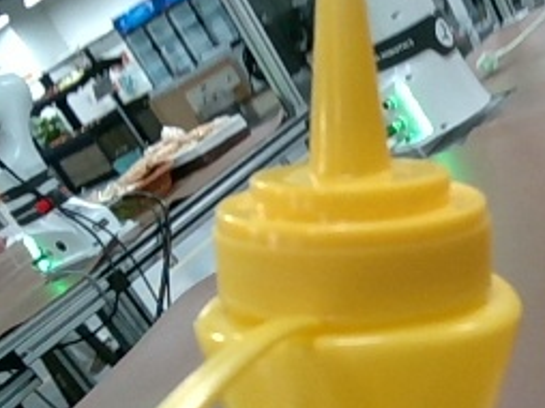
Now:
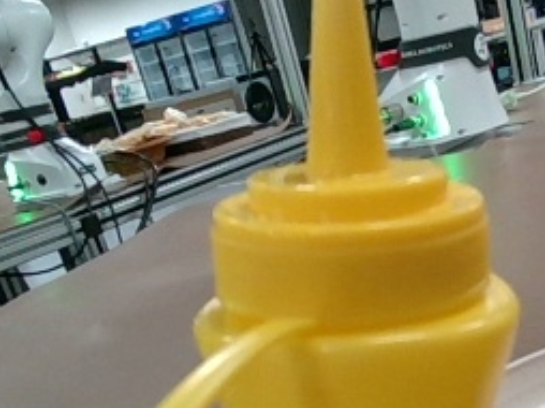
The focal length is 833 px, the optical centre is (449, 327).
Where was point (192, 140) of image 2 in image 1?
[193, 159]
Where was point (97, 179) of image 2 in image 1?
[111, 233]
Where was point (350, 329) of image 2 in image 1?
moved
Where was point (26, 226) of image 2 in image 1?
[59, 300]
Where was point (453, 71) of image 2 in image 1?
[421, 66]
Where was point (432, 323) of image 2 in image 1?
moved
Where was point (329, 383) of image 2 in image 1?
moved
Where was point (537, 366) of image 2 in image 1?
out of view
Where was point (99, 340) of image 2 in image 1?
out of view
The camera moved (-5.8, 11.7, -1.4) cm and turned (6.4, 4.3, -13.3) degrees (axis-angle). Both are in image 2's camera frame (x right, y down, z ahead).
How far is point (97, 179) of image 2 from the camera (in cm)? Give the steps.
In image 1: (111, 233)
Lens distortion: small
With the camera's turn undone = (111, 233) rotated by (-6.4, -4.3, 13.3) degrees = (62, 240)
Disparity in y = 240 - 179 = 61 px
Pixels from centre = 240 - 327 = -87 px
Depth = (focal length * move down - pixels from centre * move ahead) / disparity = (833 * 11.7 - (-87) * (-1.4)) / 61 = (9746.1 - 121.8) / 61 = 9624.3 / 61 = 157.8 cm
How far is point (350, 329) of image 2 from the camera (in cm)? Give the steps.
In image 1: it moved, so can't triangulate
Depth ≈ 9.4 cm
